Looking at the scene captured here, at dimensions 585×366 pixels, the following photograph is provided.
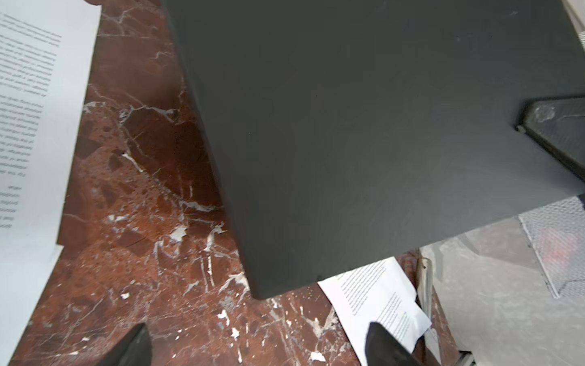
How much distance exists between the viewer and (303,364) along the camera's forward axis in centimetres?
35.3

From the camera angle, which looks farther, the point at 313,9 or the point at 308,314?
the point at 308,314

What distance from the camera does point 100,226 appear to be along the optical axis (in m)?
0.244

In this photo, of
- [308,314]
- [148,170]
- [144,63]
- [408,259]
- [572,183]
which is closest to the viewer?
[572,183]

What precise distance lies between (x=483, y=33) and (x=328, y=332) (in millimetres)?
363

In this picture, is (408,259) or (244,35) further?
(408,259)

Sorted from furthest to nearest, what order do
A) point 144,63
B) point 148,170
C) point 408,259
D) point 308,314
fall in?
1. point 408,259
2. point 308,314
3. point 144,63
4. point 148,170

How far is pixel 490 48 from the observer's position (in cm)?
18.8

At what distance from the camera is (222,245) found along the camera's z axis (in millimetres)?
328

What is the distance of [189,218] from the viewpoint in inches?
12.21

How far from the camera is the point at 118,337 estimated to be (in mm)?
227

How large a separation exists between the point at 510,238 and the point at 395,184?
56.5 centimetres

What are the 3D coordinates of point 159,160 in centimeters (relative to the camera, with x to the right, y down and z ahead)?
(-16.0, -2.4, 30.8)

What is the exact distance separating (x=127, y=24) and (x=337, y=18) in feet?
0.999

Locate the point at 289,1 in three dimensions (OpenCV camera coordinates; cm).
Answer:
(-0.4, -12.3, 19.9)

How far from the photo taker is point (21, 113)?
8.98 inches

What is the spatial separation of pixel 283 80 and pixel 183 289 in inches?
8.76

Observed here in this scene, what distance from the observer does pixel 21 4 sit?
10.15 inches

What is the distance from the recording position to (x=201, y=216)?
1.056 feet

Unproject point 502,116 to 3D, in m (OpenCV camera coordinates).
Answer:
(0.128, -0.038, 0.187)

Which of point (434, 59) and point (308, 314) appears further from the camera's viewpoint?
point (308, 314)

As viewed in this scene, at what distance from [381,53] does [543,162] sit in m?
0.115

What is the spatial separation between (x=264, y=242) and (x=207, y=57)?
136 millimetres
